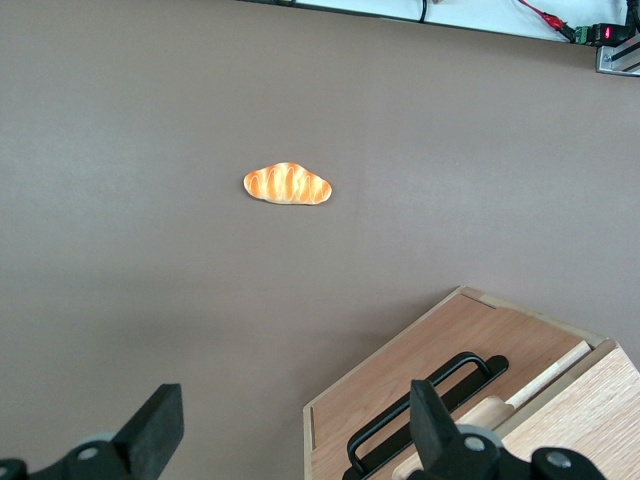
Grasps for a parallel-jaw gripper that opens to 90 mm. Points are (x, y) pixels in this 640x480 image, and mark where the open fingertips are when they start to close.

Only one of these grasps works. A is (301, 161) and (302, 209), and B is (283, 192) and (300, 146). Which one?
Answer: A

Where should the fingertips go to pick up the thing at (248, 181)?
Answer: [[288, 210], [289, 158]]

